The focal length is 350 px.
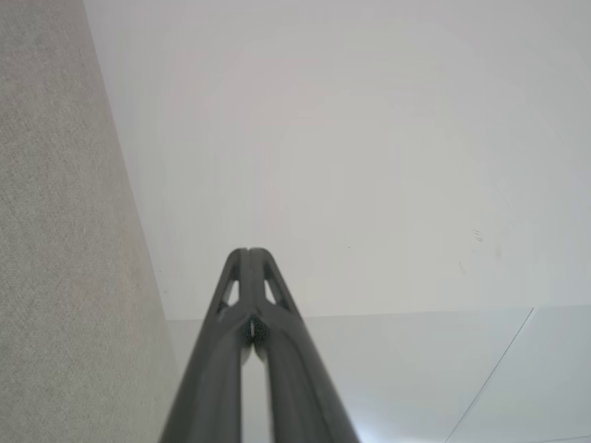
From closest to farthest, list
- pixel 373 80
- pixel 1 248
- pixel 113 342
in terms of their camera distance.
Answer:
pixel 1 248 < pixel 113 342 < pixel 373 80

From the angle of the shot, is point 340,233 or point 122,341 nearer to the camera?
point 122,341

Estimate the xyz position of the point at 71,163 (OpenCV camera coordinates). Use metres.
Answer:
(-0.176, -0.045, 0.247)

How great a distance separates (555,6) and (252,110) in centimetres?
34.6

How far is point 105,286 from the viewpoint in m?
0.295

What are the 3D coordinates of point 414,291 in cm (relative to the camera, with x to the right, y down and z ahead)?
(19.6, 11.7, 61.7)

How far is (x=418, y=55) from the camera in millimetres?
394

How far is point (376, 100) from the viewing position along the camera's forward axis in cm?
42.1

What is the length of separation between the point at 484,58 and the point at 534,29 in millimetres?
56

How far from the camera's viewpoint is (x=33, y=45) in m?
0.203

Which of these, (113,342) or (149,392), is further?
(149,392)

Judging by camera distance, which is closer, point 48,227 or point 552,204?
point 48,227

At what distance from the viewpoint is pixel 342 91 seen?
41.1 cm

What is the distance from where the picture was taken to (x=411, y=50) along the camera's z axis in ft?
1.281

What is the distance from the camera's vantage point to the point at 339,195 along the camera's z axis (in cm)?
49.3

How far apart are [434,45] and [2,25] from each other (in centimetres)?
39.8

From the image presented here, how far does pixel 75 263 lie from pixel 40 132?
0.101m

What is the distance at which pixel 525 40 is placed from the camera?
395mm

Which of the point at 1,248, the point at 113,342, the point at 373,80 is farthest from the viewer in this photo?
the point at 373,80

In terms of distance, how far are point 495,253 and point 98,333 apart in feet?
1.859

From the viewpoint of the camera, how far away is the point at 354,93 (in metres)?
0.413

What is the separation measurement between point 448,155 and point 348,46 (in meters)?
0.196

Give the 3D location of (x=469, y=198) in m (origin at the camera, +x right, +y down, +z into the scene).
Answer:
(0.240, -0.033, 0.513)
